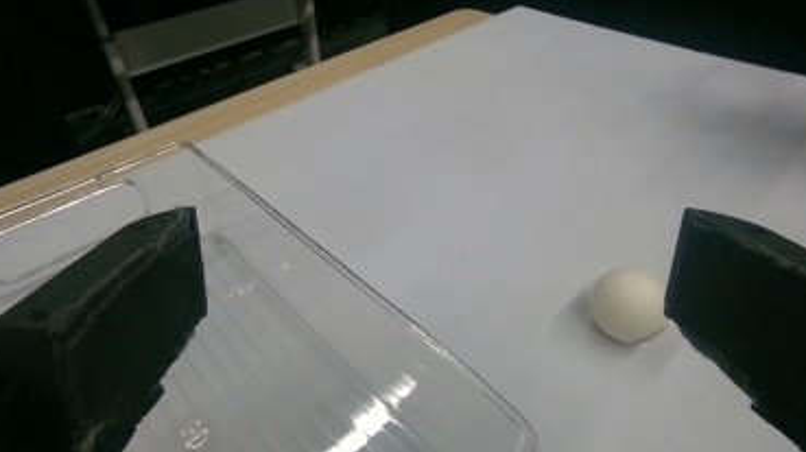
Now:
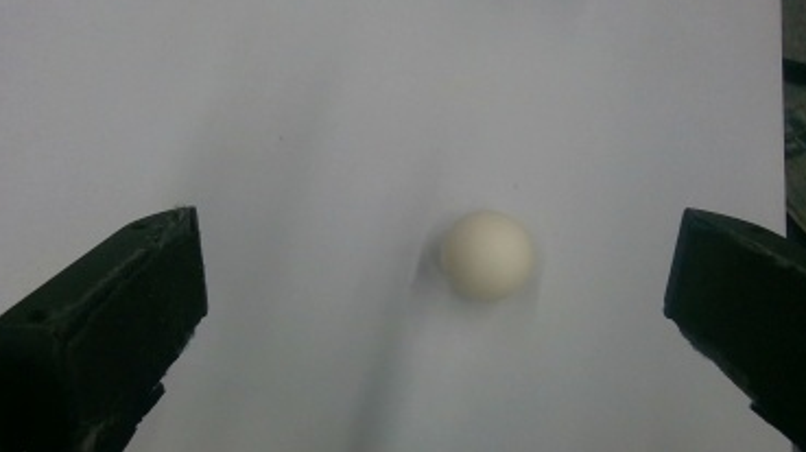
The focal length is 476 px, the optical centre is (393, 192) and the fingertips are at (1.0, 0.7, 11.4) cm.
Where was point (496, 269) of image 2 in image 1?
[632, 304]
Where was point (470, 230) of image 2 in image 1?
[614, 279]
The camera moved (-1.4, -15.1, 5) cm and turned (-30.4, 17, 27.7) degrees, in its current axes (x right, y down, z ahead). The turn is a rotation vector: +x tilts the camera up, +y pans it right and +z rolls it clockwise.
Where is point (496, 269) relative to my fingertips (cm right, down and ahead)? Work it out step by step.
Match in image 1: (632, 304)
Lens distortion: small
Without the rotation = (632, 304) rotated by (30.4, -17, -27.7) degrees = (449, -35)
Parallax in y = -35 − 269 = -304 px
Pixels from centre = -35 − 192 = -227 px
Depth = (focal length × move down − pixels from centre × move ahead) ÷ parallax = (476 × (-15.1) − (-227) × 5) ÷ (-304) = (-7187.6 − (-1135)) ÷ (-304) = -6052.6 ÷ (-304) = 19.9 cm
Right of the camera = (x − centre x) × depth ÷ focal length = (496 − 393) × 19.9 ÷ 476 = 4.3 cm
Down from the camera = (y − centre y) × depth ÷ focal length = (269 − 192) × 19.9 ÷ 476 = 3.2 cm
Offset = (right, down, depth) − fingertips = (4.3, 3.2, 19.9) − (1.0, 0.7, 11.4) = (3.3, 2.5, 8.5) cm
Between the fingers? no
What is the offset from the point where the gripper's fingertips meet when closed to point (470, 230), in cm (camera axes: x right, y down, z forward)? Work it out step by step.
Match in image 1: (614, 279)
Lens distortion: small
Without the rotation = (614, 279) rotated by (30.4, -17, -27.7) degrees = (426, -53)
Parallax in y = -53 − 230 = -283 px
Pixels from centre = -53 − 192 = -245 px
Depth = (focal length × move down − pixels from centre × move ahead) ÷ parallax = (476 × (-15.1) − (-245) × 5) ÷ (-283) = (-7187.6 − (-1225)) ÷ (-283) = -5962.6 ÷ (-283) = 21.1 cm
Right of the camera = (x − centre x) × depth ÷ focal length = (470 − 393) × 21.1 ÷ 476 = 3.4 cm
Down from the camera = (y − centre y) × depth ÷ focal length = (230 − 192) × 21.1 ÷ 476 = 1.7 cm
Offset = (right, down, depth) − fingertips = (3.4, 1.7, 21.1) − (1.0, 0.7, 11.4) = (2.4, 1.0, 9.7) cm
Between the fingers? no
